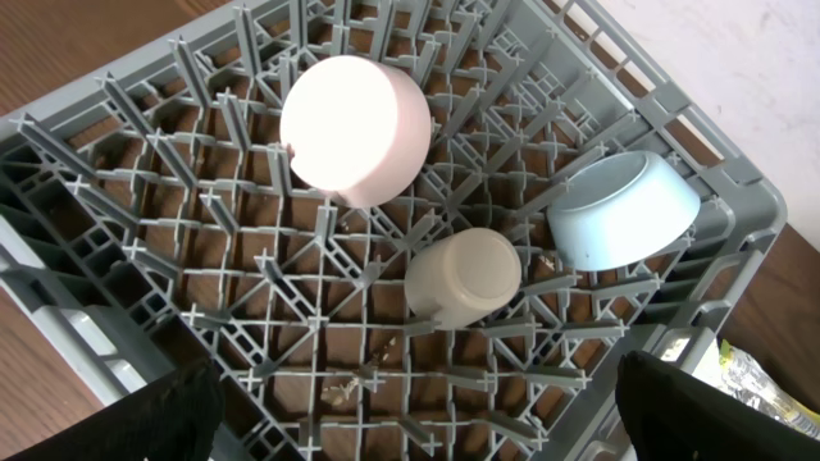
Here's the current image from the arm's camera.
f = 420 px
Must the end effector translate rightward to align with the cup at pixel (463, 277)? (Y/N)

Y

Distance the end effector must still advance to draw level with the cup at pixel (463, 277)?

16.2 centimetres along the approach axis.

